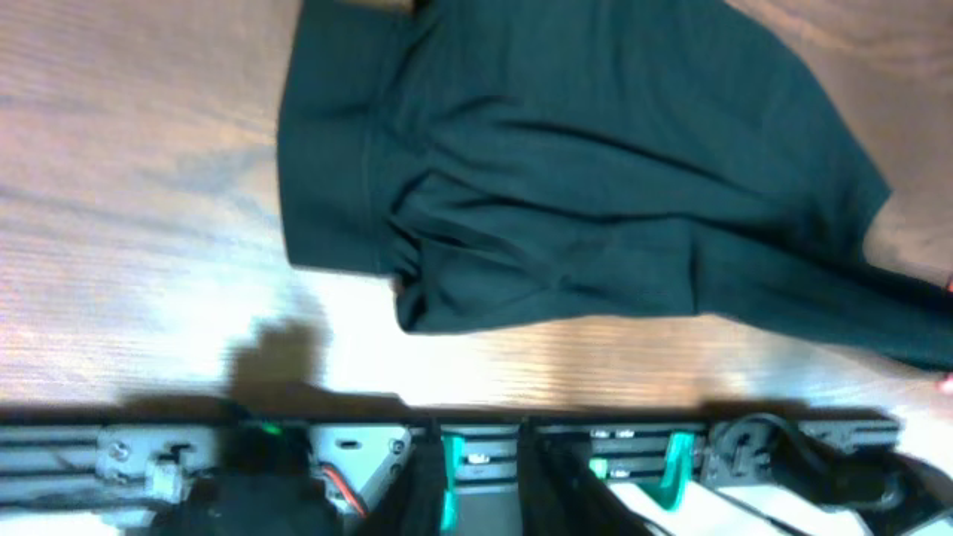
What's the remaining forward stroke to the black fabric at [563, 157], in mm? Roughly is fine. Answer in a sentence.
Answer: Along the gripper's pointing direction, the black fabric at [563, 157] lies ahead of the fingertips by 328 millimeters.
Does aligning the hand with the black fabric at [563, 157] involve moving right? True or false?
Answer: True.
